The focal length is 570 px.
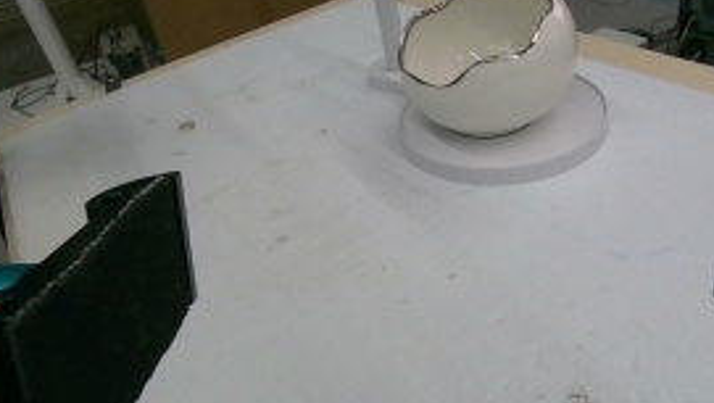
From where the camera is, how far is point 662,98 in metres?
0.441

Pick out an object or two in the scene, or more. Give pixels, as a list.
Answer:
- bowl (486, 59)

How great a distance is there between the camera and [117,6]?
2.424m

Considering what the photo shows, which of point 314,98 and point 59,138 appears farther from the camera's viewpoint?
point 59,138

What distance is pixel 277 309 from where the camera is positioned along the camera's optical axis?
1.137 ft

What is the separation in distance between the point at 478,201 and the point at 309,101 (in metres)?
0.243

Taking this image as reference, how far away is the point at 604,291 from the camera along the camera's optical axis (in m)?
0.302

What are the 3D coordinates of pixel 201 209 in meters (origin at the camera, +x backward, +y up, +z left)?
(-0.453, -0.005, 0.120)

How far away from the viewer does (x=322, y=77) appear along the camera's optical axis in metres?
0.607

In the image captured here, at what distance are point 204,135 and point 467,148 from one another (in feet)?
0.876

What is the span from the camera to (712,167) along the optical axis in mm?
361

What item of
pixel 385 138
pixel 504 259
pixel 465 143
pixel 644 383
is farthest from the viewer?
pixel 385 138

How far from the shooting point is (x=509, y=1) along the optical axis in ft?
1.421

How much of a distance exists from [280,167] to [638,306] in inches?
11.53

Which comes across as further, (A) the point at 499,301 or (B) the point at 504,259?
(B) the point at 504,259

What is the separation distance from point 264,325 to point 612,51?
1.341 feet

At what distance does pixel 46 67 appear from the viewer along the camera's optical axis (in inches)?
102.67

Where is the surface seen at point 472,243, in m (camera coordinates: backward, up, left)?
(-0.354, -0.026, -0.072)
